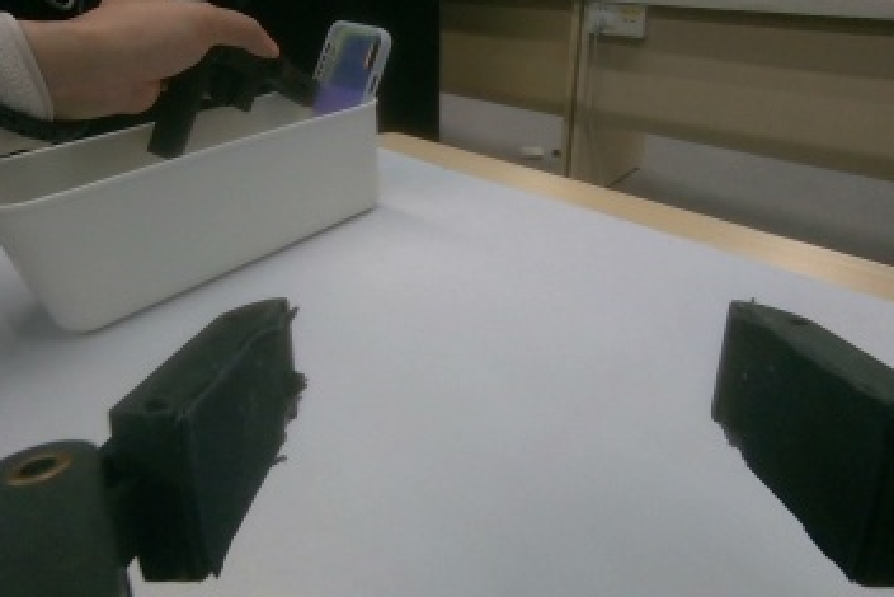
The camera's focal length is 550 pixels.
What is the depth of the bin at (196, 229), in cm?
36.7
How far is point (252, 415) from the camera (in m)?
0.07
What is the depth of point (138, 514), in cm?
6.2
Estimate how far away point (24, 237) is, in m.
0.30
